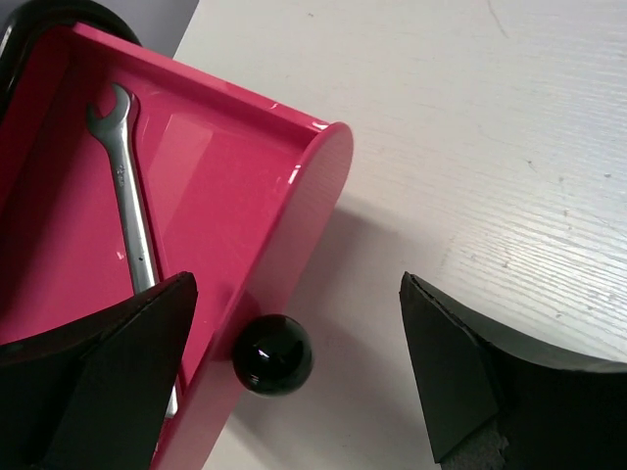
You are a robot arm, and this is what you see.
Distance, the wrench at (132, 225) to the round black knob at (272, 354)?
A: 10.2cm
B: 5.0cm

A: 10.2cm

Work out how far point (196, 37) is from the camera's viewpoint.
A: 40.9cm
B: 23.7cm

A: 40.9cm

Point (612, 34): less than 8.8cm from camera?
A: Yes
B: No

B: No

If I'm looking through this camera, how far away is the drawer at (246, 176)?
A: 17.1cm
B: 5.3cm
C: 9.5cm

A: 17.1cm

